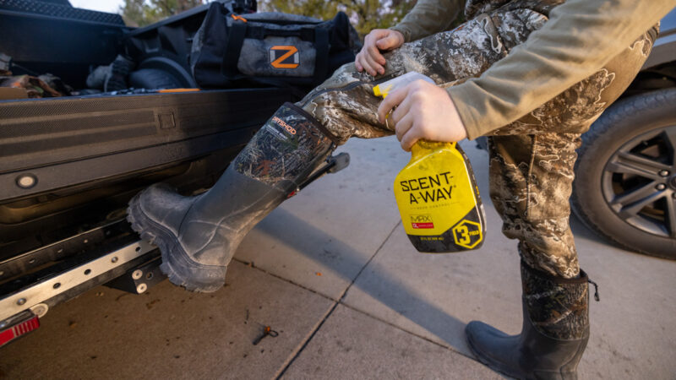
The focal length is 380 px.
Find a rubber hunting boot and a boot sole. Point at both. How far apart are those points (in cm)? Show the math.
Rubber hunting boot: pixel (229, 199), depth ≈ 70.6 cm
Boot sole: pixel (175, 254), depth ≈ 73.5 cm
Difference in the image plane ≈ 15.7 cm
Depth difference = 73.5 − 70.6 = 2.9 cm
Total distance = √(difference in the image plane² + depth difference²) = √(15.7² + 2.9²) = 16.0 cm
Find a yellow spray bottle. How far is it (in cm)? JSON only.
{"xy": [438, 192], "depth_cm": 54.1}
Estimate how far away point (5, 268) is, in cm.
66.1
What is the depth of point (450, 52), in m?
0.647
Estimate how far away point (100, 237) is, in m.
0.784
